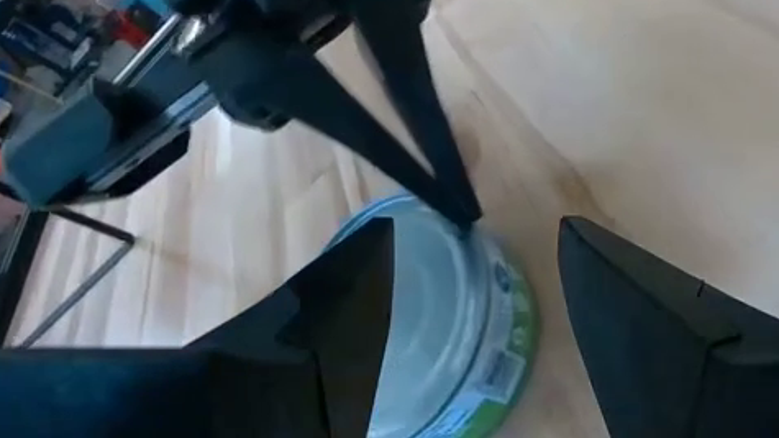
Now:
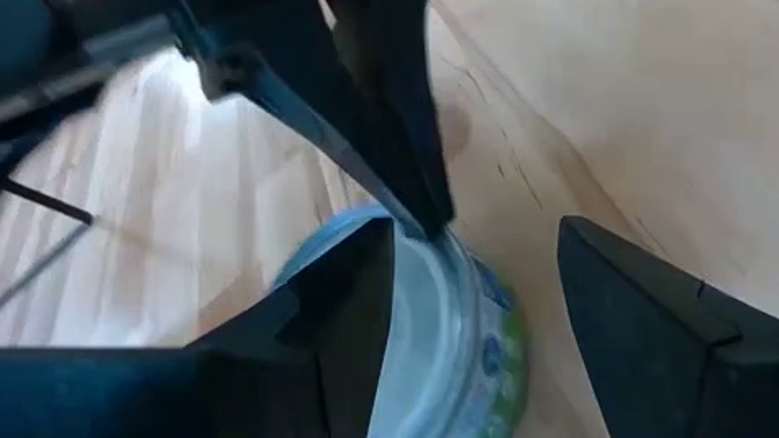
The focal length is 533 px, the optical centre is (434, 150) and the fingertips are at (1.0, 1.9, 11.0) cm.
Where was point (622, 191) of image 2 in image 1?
[616, 203]
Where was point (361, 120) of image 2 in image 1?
[378, 143]
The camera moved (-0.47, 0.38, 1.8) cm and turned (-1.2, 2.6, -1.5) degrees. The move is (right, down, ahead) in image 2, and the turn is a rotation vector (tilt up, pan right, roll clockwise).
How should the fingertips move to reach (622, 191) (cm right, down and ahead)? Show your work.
Match in image 1: (616, 203)
Lens distortion: small
With the camera's turn undone = (616, 203) rotated by (1.2, -2.6, 1.5) degrees = (588, 195)
Parallax in x = 588 - 622 = -34 px
Pixels from centre = 588 - 434 = 154 px
Depth = (focal length · move right - pixels from centre · move ahead) / parallax = (533 · (-0.47) - 154 · 1.8) / (-34) = (-250.51 - 277.2) / (-34) = -527.71 / (-34) = 15.5 cm
Right of the camera = (x - centre x) · depth / focal length = (622 - 434) · 15.5 / 533 = 5.5 cm
Down from the camera = (y - centre y) · depth / focal length = (191 - 150) · 15.5 / 533 = 1.2 cm
Offset = (right, down, depth) - fingertips = (5.5, 1.2, 15.5) - (1.0, 1.9, 11.0) = (4.5, -0.7, 4.5) cm
Is that point where the fingertips would close? no
